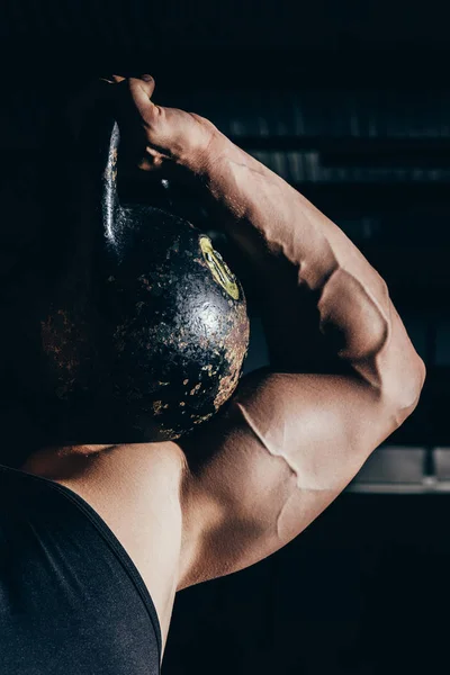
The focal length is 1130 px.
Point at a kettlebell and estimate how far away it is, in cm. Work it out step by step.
Position in the image: (140, 321)
Opposite edges: (115, 120), (140, 440)
Size in the image = sqrt((140 - 115)**2 + (440 - 120)**2) = 321 px
Real size ~ 27.0 cm
Depth = focal length * real size / size in the image = 1130 * 27.0 / 321 = 95.0 cm
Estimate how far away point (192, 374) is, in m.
0.970
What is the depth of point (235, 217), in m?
1.092
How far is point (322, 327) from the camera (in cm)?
112.1
